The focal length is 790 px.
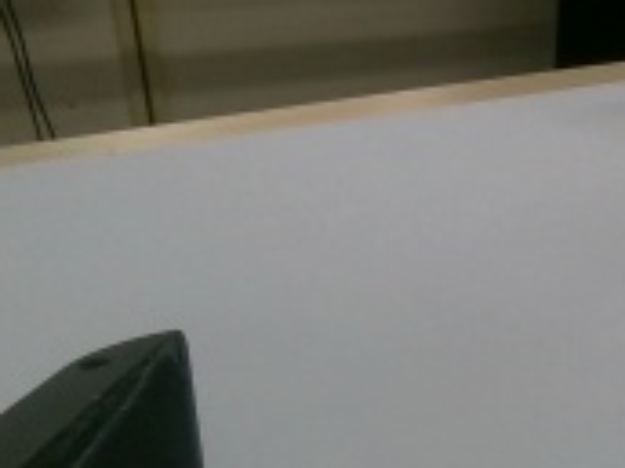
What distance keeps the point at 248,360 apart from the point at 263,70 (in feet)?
4.72

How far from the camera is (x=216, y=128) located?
0.56 meters

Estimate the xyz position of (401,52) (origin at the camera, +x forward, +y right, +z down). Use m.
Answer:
(1.754, 0.199, -0.392)

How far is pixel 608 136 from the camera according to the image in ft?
1.57

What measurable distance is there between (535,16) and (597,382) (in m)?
1.73

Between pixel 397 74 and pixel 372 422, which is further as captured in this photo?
pixel 397 74

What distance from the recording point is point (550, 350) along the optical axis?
0.919 ft

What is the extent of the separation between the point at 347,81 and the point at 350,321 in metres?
1.49

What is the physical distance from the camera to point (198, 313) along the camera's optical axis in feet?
1.04

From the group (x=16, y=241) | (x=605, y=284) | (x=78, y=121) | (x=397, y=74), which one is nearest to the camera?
(x=605, y=284)

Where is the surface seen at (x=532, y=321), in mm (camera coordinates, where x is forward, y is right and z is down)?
(297, 85, 34)

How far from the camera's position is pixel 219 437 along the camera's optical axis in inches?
9.88

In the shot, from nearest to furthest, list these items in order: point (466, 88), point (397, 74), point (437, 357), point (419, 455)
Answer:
point (419, 455), point (437, 357), point (466, 88), point (397, 74)

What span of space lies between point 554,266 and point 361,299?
8.8 cm

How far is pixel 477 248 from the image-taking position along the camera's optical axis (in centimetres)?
35.4

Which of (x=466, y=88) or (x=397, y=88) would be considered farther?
(x=397, y=88)

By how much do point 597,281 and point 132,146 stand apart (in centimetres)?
31.8

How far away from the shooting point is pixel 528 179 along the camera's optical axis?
422mm

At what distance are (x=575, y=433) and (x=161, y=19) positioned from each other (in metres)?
1.43

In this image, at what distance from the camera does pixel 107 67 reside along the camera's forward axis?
5.072 ft

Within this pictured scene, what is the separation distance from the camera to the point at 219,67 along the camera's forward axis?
163.7 cm

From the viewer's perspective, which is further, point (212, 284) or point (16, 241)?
point (16, 241)

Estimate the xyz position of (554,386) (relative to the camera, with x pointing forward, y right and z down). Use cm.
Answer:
(26.1, 8.3, 5.3)
